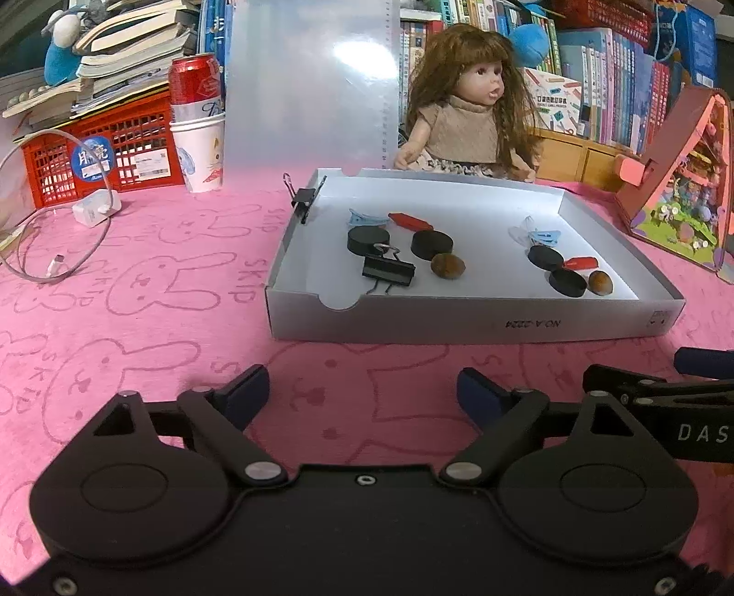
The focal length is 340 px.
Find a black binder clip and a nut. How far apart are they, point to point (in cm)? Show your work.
Black binder clip: at (389, 271), depth ≈ 23.0 cm
Nut: at (448, 266), depth ≈ 23.8 cm
Offset in the image plane ≈ 4.3 cm
Depth offset = 23.8 - 23.0 = 0.8 cm
Straight-line distance = sqrt(offset in the image plane^2 + depth offset^2) = sqrt(4.3^2 + 0.8^2) = 4.4 cm
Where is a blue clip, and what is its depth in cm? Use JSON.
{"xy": [367, 219], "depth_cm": 30.1}
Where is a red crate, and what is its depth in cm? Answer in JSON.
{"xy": [137, 142], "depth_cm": 39.9}
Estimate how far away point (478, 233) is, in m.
0.31
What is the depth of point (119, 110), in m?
0.35
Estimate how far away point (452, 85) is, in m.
0.35
